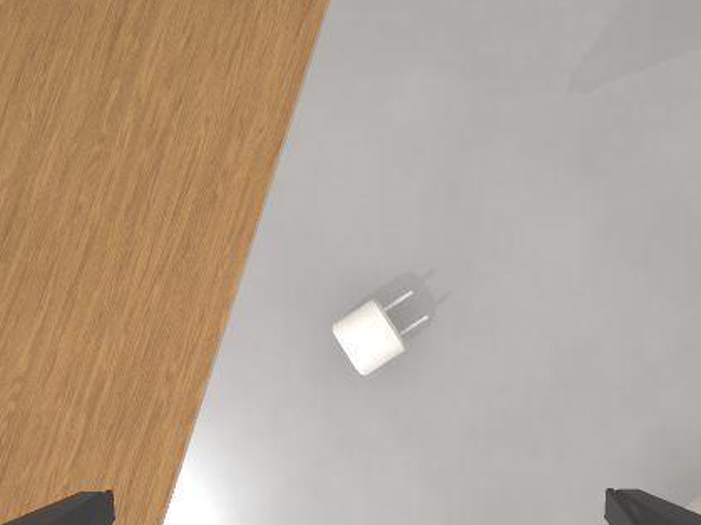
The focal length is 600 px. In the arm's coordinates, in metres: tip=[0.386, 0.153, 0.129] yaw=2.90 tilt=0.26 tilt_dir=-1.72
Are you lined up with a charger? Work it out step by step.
Charger: at (372, 335)
Where the gripper would land: (367, 395)
Gap right in the picture ≈ 0.002 m
Gap up in the picture ≈ 0.029 m
Picture right, in the arm's axes = (cos(yaw), sin(yaw)) = (cos(2.90), sin(2.90)) = (-0.971, 0.239)
Picture up, in the arm's axes = (-sin(yaw), cos(yaw)) = (-0.239, -0.971)
Move = gap right × picture right + gap up × picture up = 0.002 × (-0.971, 0.239) + 0.029 × (-0.239, -0.971) = (-0.009, -0.028) m
Target = tip + move = (0.386, 0.153) + (-0.009, -0.028) = (0.377, 0.125) m
Length of the move = √((-0.009)² + (-0.028)²) = 0.029 m
Lined up (within 0.02 m)? 0.029 ≥ 0.02, so no
